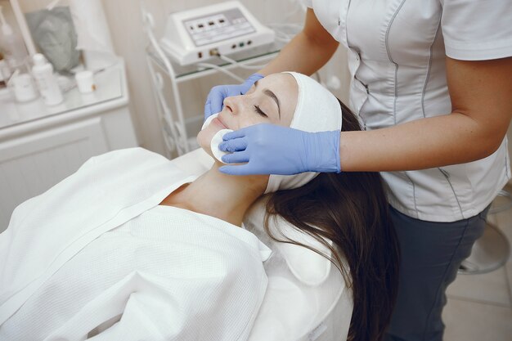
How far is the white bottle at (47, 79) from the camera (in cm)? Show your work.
Edge pixels: (36, 53), (55, 105)
Actual span ≈ 20.4 cm
Apparent span = √((55 − 36)² + (105 − 53)²) = 55 px
Focal length ≈ 410 px
Depth = focal length × actual span ÷ apparent span = 410 × 20.4 ÷ 55 = 152.1 cm
